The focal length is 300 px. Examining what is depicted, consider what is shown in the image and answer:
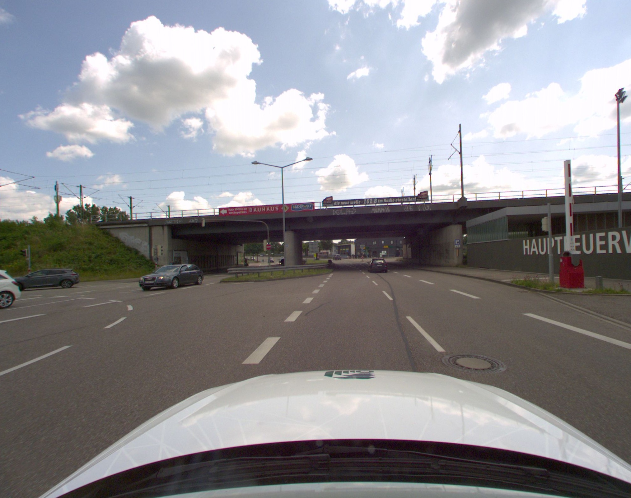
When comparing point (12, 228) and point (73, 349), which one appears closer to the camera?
point (73, 349)

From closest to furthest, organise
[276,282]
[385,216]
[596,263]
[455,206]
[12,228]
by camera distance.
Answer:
1. [596,263]
2. [276,282]
3. [455,206]
4. [385,216]
5. [12,228]

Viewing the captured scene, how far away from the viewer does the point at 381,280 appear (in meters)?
19.8

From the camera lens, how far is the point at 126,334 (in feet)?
22.4

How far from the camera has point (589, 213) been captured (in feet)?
74.0

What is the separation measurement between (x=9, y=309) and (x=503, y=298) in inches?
727

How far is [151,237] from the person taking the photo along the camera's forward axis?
4046cm

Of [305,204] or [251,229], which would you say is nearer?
[305,204]

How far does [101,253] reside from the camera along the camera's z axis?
37122 millimetres

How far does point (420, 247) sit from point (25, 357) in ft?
153

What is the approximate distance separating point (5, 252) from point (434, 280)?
45579mm

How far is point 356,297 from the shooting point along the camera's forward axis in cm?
1159

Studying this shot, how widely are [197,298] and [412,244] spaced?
147 feet

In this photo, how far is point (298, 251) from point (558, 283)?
106 ft

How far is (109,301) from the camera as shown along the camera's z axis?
543 inches

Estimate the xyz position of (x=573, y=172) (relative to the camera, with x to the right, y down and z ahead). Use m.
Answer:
(9.87, -2.88, 10.64)

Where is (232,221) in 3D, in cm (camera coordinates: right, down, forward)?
(-984, -327, 3785)

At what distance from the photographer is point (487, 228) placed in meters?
25.8

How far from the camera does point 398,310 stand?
853cm

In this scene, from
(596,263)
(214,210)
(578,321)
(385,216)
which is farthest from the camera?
(214,210)

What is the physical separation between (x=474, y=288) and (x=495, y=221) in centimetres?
1389

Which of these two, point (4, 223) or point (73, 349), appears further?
point (4, 223)

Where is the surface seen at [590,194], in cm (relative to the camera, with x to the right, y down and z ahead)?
(2963, -580, 2976)
